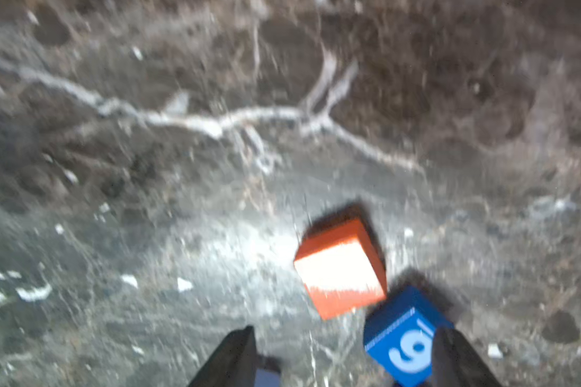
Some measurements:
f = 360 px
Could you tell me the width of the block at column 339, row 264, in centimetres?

about 3.2cm

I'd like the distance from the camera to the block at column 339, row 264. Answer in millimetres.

about 144mm

